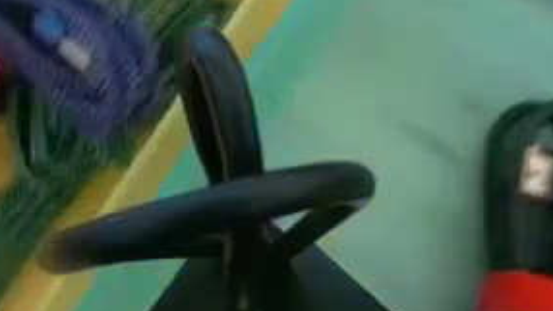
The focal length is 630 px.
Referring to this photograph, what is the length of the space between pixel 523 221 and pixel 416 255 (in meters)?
0.032

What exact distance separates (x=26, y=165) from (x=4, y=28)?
0.129ft

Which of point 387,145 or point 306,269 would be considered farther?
point 387,145

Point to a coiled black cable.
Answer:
(209, 205)

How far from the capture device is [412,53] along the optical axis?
0.226 meters

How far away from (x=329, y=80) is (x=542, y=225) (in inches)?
3.10

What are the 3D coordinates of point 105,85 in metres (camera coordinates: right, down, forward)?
(-0.041, -0.017, 0.146)

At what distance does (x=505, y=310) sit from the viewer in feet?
0.610

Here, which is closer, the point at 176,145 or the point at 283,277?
the point at 283,277

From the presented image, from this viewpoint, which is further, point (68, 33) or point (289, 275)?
point (68, 33)

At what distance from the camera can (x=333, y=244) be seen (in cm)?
20.4

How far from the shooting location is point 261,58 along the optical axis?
0.513 feet

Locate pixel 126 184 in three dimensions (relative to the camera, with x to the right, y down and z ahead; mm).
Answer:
(-33, 6, 136)

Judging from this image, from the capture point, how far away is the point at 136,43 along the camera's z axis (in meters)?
0.150

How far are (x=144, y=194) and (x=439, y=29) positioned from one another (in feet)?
0.443

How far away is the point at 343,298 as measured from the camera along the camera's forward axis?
0.084m

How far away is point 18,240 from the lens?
18.0 centimetres

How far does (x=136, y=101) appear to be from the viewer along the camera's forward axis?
0.148m
